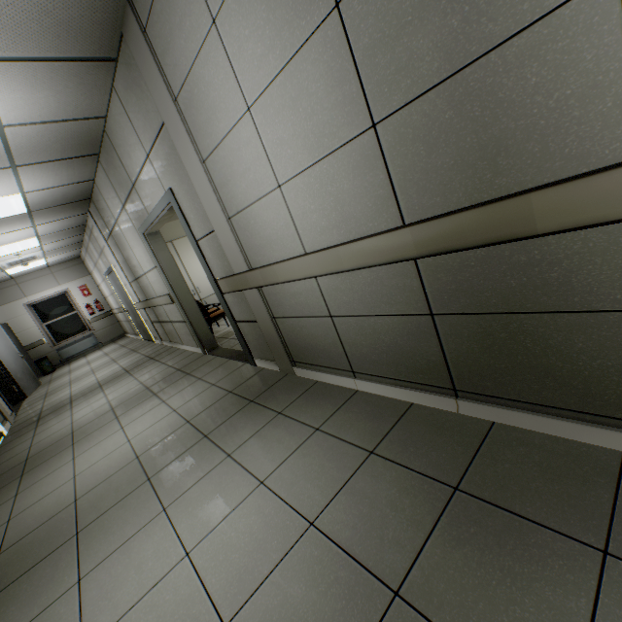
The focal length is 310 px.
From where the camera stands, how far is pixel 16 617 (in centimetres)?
169

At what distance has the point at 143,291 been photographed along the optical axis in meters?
6.52

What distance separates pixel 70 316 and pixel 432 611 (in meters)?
13.8

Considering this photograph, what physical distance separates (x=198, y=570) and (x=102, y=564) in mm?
740

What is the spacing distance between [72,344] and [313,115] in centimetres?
1305

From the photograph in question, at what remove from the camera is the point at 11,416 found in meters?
6.02

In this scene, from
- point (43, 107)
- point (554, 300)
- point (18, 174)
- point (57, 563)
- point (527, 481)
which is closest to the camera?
point (554, 300)

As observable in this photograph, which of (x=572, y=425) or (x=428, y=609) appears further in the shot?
(x=572, y=425)

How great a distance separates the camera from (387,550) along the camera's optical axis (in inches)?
50.6

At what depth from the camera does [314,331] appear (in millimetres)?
2578

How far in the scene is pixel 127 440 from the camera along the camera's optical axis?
3.23m

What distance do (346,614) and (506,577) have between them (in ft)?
1.90

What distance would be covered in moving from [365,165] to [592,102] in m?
0.85

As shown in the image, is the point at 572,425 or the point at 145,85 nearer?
the point at 572,425

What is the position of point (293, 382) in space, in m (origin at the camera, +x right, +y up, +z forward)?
(-0.17, -0.69, 3.02)

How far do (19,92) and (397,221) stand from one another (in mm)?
3537

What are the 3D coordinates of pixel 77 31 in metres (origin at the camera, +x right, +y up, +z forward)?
(-1.79, 2.14, 2.38)

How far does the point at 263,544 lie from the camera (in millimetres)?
1525

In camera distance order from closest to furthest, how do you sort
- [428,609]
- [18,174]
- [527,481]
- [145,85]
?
[428,609], [527,481], [145,85], [18,174]

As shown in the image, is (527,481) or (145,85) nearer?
(527,481)

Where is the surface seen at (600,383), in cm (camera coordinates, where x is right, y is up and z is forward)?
(117, -29, 126)

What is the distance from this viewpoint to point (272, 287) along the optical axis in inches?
107

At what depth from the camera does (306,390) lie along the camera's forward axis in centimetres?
278
